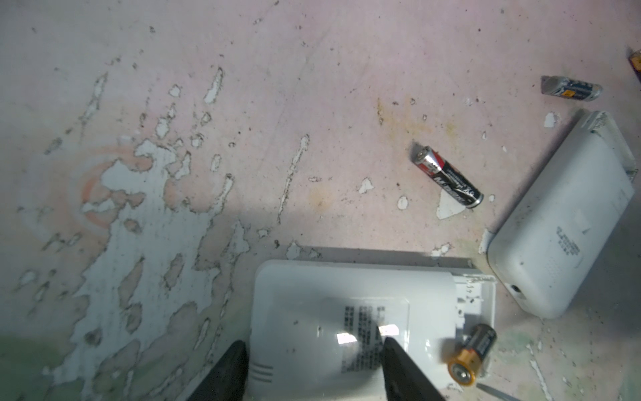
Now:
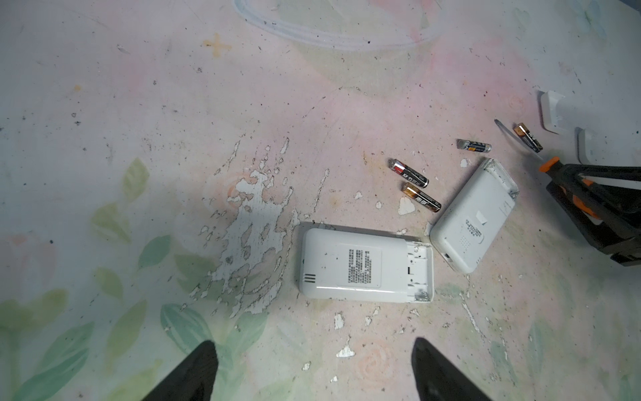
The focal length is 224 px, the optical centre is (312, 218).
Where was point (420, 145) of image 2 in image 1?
[480, 87]
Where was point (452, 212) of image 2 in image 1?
[534, 213]
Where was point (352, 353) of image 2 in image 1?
out of view
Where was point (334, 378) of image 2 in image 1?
out of view
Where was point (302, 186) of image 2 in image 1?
[253, 173]
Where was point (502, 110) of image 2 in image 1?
[615, 24]
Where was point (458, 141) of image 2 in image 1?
[544, 80]
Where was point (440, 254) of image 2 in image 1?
[504, 285]
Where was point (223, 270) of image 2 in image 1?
[80, 360]
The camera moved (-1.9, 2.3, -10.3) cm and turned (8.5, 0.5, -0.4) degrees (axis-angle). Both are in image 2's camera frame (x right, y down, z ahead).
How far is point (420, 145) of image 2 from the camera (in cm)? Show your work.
Match in image 1: (480, 87)
Lens distortion: small, but non-square pixels can throw off triangulation
Depth ≈ 25.3 cm
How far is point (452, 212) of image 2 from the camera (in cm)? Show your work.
Match in image 1: (534, 213)
Lens distortion: small
With the camera's turn undone = (534, 213) rotated by (-8.5, -0.5, 0.4) degrees = (532, 248)
Shift in x = 532 − 452 = 80 px
Pixels from centre = 532 − 312 = 220 px
Depth = (focal length × move right − pixels from centre × move ahead) ÷ shift = (224 × (-1.9) − 220 × (-10.3)) ÷ 80 = (-425.6 − (-2266)) ÷ 80 = 1840.4 ÷ 80 = 23.0 cm
